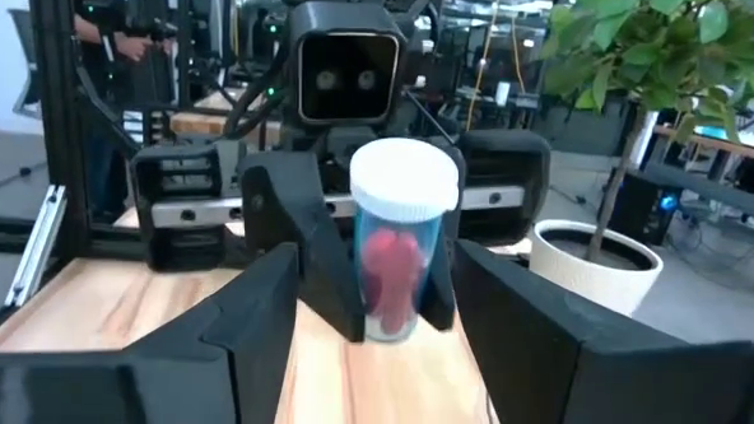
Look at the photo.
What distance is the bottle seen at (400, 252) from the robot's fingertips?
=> about 0.6 centimeters
